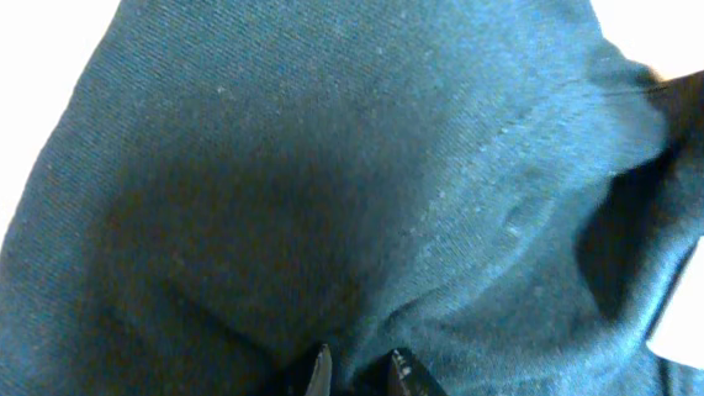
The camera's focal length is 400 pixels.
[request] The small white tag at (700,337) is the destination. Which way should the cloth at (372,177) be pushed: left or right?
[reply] Right
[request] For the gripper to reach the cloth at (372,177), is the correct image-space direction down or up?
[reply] Up
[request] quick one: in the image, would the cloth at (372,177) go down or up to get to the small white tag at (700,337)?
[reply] Down
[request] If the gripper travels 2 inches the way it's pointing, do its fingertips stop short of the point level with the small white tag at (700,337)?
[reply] No
